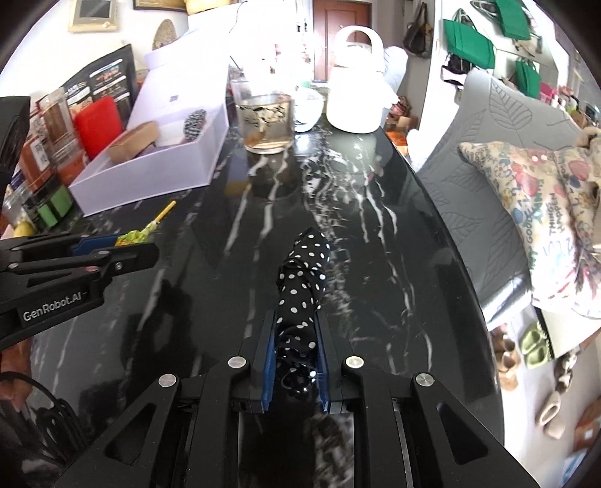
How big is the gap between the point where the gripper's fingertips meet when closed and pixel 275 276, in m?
0.049

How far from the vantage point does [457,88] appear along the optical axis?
3.716 feet

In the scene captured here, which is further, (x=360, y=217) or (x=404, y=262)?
(x=360, y=217)

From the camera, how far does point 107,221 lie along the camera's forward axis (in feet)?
0.745

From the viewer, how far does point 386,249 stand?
185 mm

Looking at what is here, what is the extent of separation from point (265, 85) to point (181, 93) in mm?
274

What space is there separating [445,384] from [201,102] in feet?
1.719

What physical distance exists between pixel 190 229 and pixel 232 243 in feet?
0.168

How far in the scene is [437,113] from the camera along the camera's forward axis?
137.9 centimetres

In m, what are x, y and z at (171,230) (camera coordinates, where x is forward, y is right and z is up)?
(0.207, -0.123, 0.025)

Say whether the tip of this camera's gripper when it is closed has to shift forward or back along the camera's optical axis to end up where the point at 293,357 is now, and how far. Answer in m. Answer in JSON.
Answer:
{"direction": "back", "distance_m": 0.036}

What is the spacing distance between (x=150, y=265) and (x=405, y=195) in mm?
259

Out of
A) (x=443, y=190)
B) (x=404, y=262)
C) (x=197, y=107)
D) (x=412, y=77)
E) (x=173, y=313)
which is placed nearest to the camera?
(x=173, y=313)

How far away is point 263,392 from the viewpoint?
64 millimetres

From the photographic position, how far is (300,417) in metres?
0.108

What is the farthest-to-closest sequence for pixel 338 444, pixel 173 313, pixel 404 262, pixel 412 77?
pixel 412 77
pixel 404 262
pixel 173 313
pixel 338 444

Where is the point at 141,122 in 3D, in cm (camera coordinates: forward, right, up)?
(33.7, -31.6, 27.4)

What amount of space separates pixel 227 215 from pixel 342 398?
0.637 feet

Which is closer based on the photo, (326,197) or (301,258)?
(301,258)

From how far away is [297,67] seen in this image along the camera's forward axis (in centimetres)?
39.8

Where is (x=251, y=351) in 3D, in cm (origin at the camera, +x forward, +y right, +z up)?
(8.4, -1.7, -3.7)

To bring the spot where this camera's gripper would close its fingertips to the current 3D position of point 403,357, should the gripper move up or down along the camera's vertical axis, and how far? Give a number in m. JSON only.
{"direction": "down", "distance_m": 0.029}

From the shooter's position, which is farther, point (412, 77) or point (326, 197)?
point (412, 77)

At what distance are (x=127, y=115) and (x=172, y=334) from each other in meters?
0.539

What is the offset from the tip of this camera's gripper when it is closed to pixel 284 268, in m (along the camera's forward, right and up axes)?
(0.001, -0.007, 0.029)

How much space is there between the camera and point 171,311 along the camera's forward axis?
0.152 m

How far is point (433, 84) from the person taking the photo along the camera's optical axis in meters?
1.188
